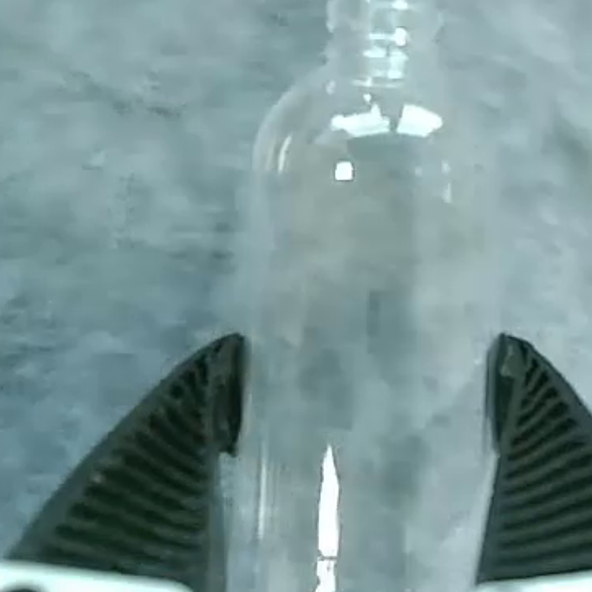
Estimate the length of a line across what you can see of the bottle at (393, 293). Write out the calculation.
Real size ~ 4.5 cm
Edge pixels: (249, 286), (490, 299)
Size in the image = sqrt((490 - 249)**2 + (299 - 286)**2) = 241 px
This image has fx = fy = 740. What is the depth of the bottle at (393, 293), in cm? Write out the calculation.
Distance = focal length * real size / size in the image = 740 * 4.5 / 241 = 13.8 cm
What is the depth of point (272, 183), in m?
0.135
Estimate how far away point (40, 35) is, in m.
0.139
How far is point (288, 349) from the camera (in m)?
0.129
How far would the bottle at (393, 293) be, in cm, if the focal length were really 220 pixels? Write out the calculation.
Distance = focal length * real size / size in the image = 220 * 4.5 / 241 = 4.1 cm
